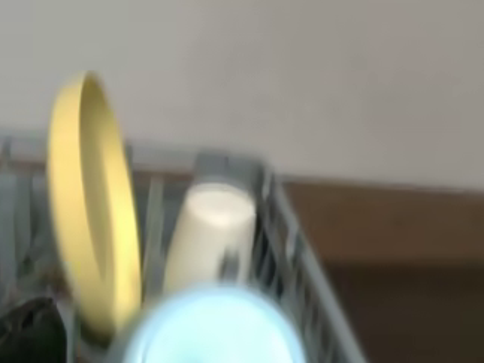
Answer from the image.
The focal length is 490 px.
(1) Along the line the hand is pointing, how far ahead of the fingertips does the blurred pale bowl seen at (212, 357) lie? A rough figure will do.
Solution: About 10 centimeters.
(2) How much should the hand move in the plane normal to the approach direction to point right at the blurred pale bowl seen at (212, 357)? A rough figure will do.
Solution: To center the blurred pale bowl seen at (212, 357) on the tool axis, the gripper moves 3 centimeters left and 13 centimeters down.
